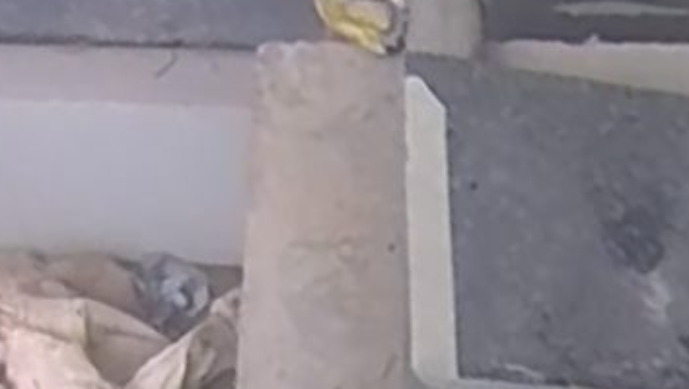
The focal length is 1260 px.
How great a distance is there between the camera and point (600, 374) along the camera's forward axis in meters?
0.688

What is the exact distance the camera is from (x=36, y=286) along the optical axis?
1531mm

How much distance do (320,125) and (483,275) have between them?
7.34 inches

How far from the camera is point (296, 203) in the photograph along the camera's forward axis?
0.797 m

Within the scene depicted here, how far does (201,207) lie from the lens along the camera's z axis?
1.525 meters

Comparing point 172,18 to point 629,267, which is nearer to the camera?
point 629,267

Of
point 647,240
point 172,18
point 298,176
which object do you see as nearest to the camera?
point 647,240

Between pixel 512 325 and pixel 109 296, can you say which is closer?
pixel 512 325

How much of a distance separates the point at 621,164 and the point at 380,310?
0.171 metres

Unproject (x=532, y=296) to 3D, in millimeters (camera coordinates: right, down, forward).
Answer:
(104, 57, 698)

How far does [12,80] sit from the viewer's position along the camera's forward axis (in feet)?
4.370

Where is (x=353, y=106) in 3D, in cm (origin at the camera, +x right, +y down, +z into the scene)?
(0.6, -5.8, 83.8)

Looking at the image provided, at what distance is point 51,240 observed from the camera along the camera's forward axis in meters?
1.563

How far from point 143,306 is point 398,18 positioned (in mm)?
834

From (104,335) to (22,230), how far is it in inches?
7.05

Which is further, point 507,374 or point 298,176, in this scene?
point 298,176

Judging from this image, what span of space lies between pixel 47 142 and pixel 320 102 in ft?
2.075

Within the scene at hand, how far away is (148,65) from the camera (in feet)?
4.350

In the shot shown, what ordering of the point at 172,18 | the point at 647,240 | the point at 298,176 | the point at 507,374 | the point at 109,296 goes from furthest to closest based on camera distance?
the point at 109,296
the point at 172,18
the point at 298,176
the point at 647,240
the point at 507,374

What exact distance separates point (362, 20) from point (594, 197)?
195 mm

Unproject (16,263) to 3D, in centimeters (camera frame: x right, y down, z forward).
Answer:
(-41.3, 8.7, 156.9)

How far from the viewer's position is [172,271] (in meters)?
1.584

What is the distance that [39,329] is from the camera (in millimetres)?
1422
